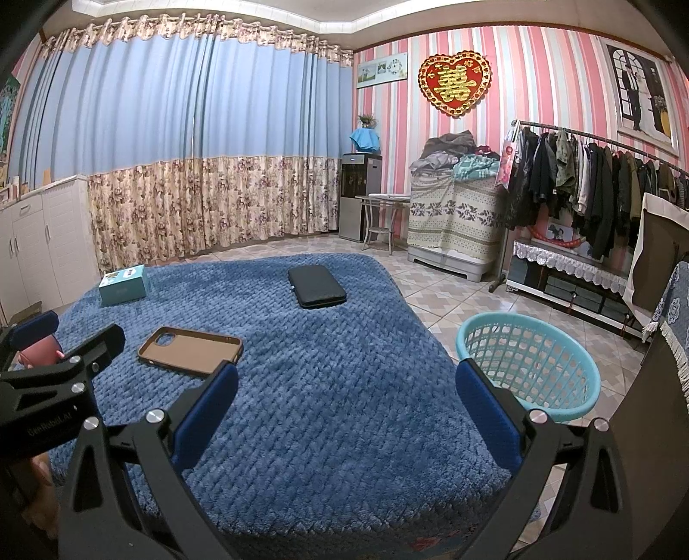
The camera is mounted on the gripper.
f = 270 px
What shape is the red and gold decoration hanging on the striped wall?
It is shaped like a heart.
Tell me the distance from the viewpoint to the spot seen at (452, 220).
2001mm.
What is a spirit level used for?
It is used to check whether a surface is perfectly horizontal or vertical.
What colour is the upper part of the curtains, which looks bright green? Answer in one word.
Blue
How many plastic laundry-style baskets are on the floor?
Just one
